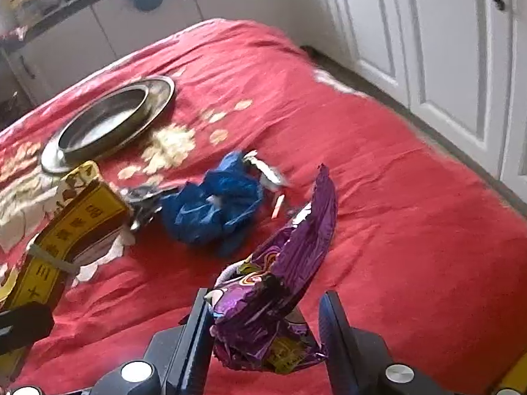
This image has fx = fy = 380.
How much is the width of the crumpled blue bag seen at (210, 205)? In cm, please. I'd estimate 6.9 cm.
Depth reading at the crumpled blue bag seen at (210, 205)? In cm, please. It's 23.9 cm away.
